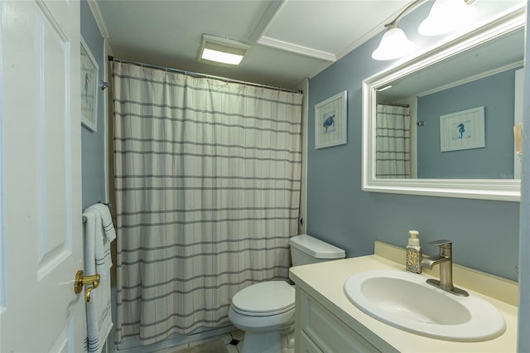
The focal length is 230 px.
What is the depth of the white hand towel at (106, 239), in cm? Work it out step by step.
Edges: (94, 204), (112, 275)
True size ≈ 35.4 cm
Apparent size = √((112 - 94)² + (275 - 204)²) = 73 px
Distance = focal length · true size / apparent size = 230 · 35.4 / 73 = 111.5 cm
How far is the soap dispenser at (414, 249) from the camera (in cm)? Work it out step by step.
Edges: (414, 230), (414, 273)
True size ≈ 19.5 cm
Apparent size = 273 - 230 = 43 px
Distance = focal length · true size / apparent size = 230 · 19.5 / 43 = 104.3 cm
